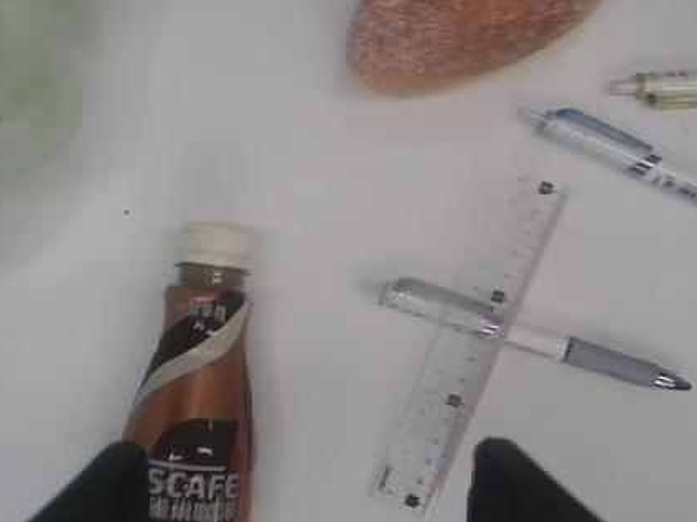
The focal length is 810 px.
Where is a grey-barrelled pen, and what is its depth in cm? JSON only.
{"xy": [409, 295], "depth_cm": 36.0}
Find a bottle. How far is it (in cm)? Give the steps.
Location: (191, 412)
Endpoints: (127, 429), (251, 429)
Size in pixels = 251 − 127 = 124 px
True size ≈ 5.0 cm
Depth = focal length × true size ÷ size in pixels = 810 × 5.0 ÷ 124 = 32.7 cm
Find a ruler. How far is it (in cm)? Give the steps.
Location: (496, 279)
Endpoints: (398, 504), (536, 181)
Size in pixels = √((536 − 398)² + (504 − 181)²) = 351 px
True size ≈ 15.7 cm
Depth = focal length × true size ÷ size in pixels = 810 × 15.7 ÷ 351 = 36.2 cm
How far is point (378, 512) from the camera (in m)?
0.368
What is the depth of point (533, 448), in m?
0.363
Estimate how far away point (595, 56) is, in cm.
36.0
